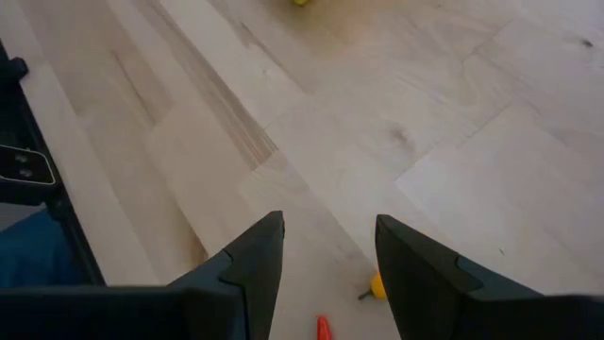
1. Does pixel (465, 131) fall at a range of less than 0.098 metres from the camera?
no
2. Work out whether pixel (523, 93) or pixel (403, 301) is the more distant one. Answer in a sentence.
Looking at pixel (523, 93) and pixel (403, 301), the one further back is pixel (523, 93).
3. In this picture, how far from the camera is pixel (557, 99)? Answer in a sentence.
Seen from the camera, pixel (557, 99) lies at a depth of 0.194 metres.
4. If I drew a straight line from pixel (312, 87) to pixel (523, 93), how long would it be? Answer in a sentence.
In the real scene, pixel (312, 87) and pixel (523, 93) are separated by 0.145 metres, point to point.
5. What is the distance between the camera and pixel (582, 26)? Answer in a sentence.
Relative to the camera, pixel (582, 26) sits at a depth of 0.199 metres.
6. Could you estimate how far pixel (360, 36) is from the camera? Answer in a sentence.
From the lens, pixel (360, 36) is about 0.243 metres away.
